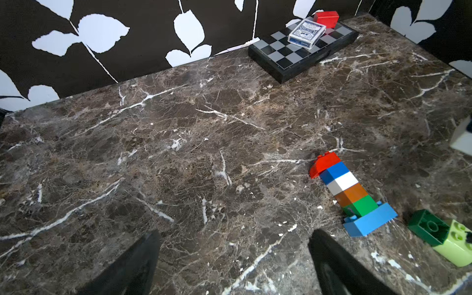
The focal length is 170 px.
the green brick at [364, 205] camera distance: 24.6 centimetres
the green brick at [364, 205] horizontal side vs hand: right
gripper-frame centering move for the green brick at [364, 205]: 19.8 centimetres right, then 10.1 centimetres down
